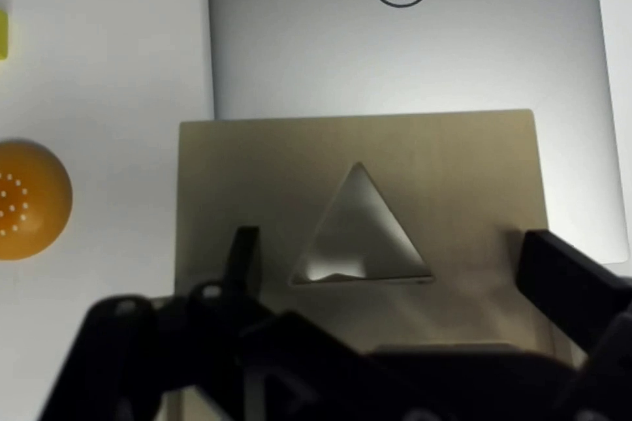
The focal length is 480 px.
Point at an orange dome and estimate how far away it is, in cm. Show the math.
Position in the image: (9, 201)
Opposite edges: (10, 141), (10, 259)
Size in pixels = 259 − 141 = 118 px
Actual size ≈ 6.8 cm
Depth = focal length × actual size ÷ size in pixels = 480 × 6.8 ÷ 118 = 27.7 cm
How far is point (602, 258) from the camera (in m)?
0.271
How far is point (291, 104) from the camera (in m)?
0.271
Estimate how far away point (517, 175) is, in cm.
16.5
